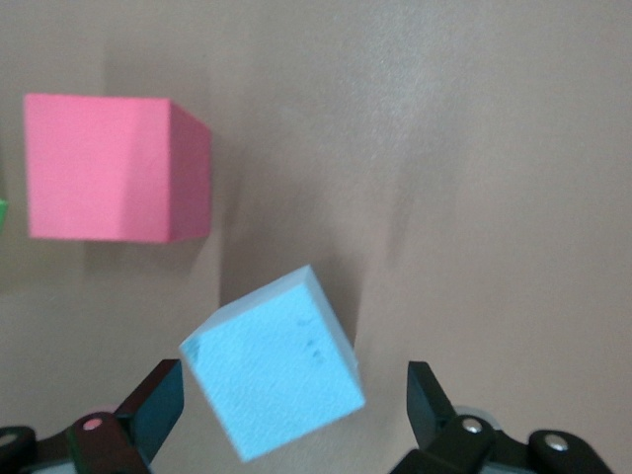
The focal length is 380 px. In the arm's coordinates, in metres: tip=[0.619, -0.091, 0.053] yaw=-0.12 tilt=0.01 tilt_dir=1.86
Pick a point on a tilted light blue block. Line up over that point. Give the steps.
Tilted light blue block: pixel (272, 374)
Going straight down, the gripper lands at: (295, 385)
Gap right in the picture ≈ -0.009 m
Gap up in the picture ≈ 0.008 m
Picture right, in the arm's axes = (cos(yaw), sin(yaw)) = (cos(-0.12), sin(-0.12)) = (0.993, -0.120)
Picture up, in the arm's axes = (-sin(yaw), cos(yaw)) = (0.120, 0.993)
Move = gap right × picture right + gap up × picture up = -0.009 × (0.993, -0.120) + 0.008 × (0.120, 0.993) = (-0.008, 0.009) m
New position = tip + move = (0.619, -0.091) + (-0.008, 0.009) = (0.611, -0.082) m
Length of the move = √((-0.008)² + 0.009²) = 0.012 m
Lined up before moving (within 0.02 m)? 0.012 < 0.02, so yes
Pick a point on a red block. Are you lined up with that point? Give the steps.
Red block: pixel (113, 168)
Going straight down, the gripper lands at: (295, 385)
Gap right in the picture ≈ -0.073 m
Gap up in the picture ≈ 0.095 m
Picture right, in the arm's axes = (cos(yaw), sin(yaw)) = (cos(-0.12), sin(-0.12)) = (0.993, -0.120)
Picture up, in the arm's axes = (-sin(yaw), cos(yaw)) = (0.120, 0.993)
Move = gap right × picture right + gap up × picture up = -0.073 × (0.993, -0.120) + 0.095 × (0.120, 0.993) = (-0.061, 0.103) m
New position = tip + move = (0.619, -0.091) + (-0.061, 0.103) = (0.558, 0.012) m
Length of the move = √((-0.061)² + 0.103²) = 0.120 m
Lined up (within 0.02 m)? 0.120 ≥ 0.02, so no
